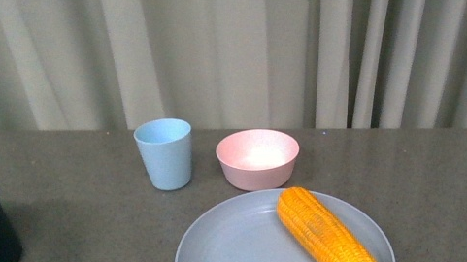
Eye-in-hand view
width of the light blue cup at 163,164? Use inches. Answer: 2.6 inches
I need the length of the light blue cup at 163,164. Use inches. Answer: 4.1 inches
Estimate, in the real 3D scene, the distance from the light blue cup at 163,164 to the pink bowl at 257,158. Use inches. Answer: 6.1 inches
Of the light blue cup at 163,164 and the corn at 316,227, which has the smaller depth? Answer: the corn
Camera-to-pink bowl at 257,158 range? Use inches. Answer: 24.3 inches
